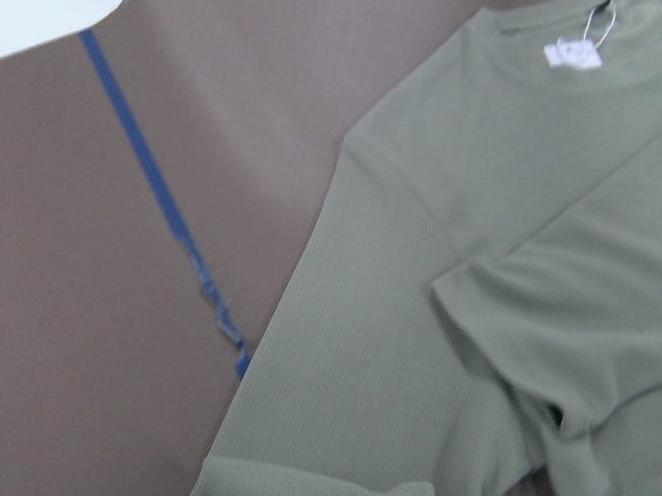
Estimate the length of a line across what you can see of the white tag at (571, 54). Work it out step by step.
Actual span ~ 4.3 cm
Edges: (545, 54), (598, 54)
Span in the image = 598 - 545 = 53 px
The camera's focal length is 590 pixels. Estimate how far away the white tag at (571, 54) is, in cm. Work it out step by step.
Depth = focal length * actual span / span in the image = 590 * 4.3 / 53 = 47.9 cm
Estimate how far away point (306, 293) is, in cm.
36.3
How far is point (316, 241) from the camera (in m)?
0.38
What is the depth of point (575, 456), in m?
0.33
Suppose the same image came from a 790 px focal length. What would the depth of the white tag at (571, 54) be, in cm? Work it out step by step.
Depth = focal length * actual span / span in the image = 790 * 4.3 / 53 = 64.1 cm
